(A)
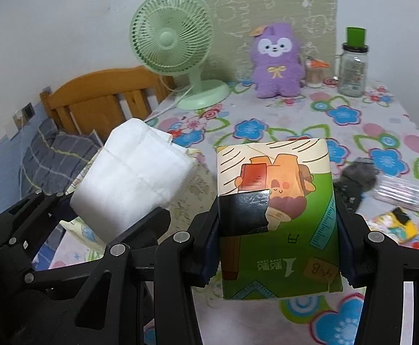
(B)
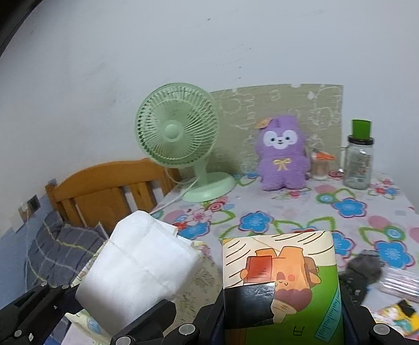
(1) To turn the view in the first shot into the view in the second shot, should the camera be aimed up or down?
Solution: up
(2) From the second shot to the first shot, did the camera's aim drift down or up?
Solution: down
